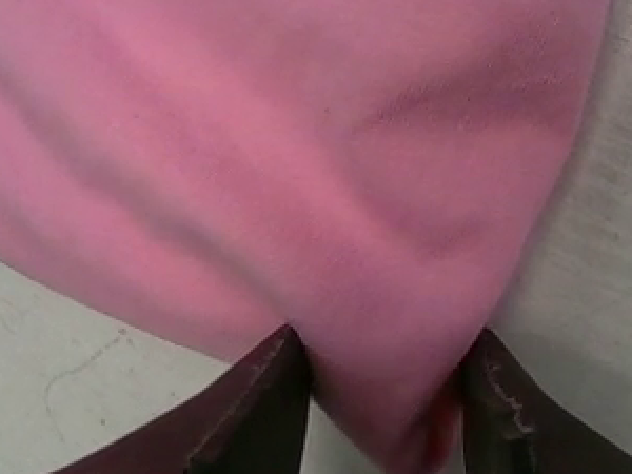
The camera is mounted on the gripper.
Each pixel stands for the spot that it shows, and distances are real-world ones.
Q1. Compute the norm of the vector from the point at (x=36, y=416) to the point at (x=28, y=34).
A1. 88 millimeters

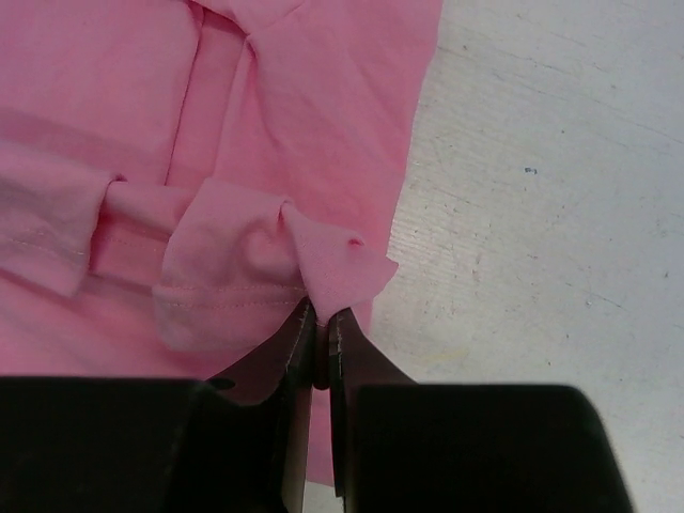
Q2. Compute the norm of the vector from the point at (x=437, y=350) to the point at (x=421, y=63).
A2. 142 millimeters

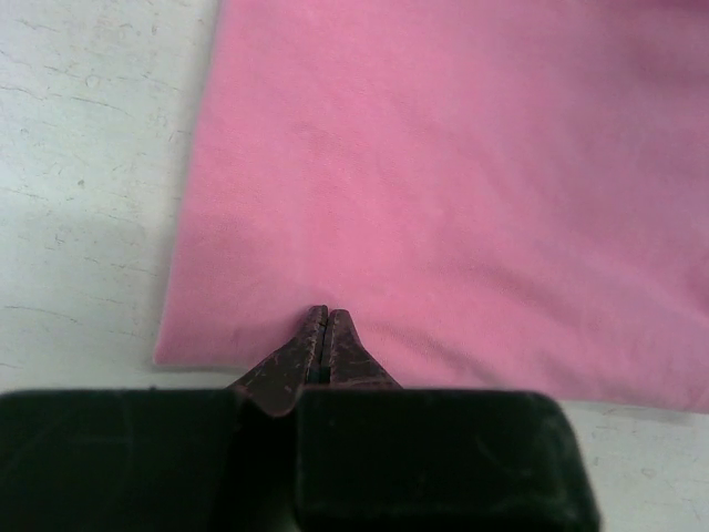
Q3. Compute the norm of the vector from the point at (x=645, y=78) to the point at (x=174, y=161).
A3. 186 millimeters

